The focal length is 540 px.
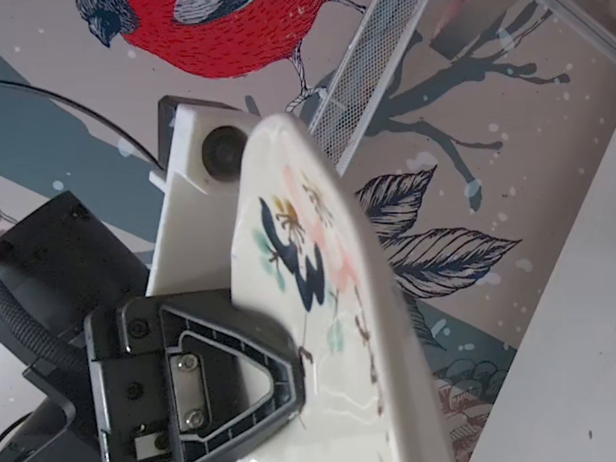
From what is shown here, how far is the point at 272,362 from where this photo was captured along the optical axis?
0.190m

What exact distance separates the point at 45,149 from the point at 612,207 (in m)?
0.676

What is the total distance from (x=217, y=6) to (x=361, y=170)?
245mm

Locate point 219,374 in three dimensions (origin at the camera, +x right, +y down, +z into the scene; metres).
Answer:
(-0.032, 0.054, 0.227)

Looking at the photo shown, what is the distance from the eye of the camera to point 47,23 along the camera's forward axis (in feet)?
2.443

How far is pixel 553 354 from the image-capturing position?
605 millimetres

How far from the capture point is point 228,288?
0.806 feet

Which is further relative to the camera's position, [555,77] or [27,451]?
[555,77]

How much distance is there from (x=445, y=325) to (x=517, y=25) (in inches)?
16.42

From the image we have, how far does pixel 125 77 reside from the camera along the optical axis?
0.747 metres

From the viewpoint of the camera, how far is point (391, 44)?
2.316 feet

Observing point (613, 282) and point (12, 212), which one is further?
point (12, 212)

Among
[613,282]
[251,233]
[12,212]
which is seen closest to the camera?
[251,233]

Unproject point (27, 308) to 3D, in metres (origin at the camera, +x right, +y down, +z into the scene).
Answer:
(-0.128, 0.038, 0.307)

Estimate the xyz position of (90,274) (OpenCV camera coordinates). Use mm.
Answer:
(-102, 23, 309)

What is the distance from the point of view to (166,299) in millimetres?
238

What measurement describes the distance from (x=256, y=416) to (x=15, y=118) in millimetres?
642

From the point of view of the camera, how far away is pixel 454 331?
29.84 inches

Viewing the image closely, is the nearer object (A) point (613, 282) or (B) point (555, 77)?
(A) point (613, 282)

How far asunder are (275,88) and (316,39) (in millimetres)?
79

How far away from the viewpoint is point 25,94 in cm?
74.3

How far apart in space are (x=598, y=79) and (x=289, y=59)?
0.451 metres

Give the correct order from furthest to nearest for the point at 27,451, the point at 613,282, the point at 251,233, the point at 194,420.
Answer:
the point at 613,282, the point at 27,451, the point at 194,420, the point at 251,233
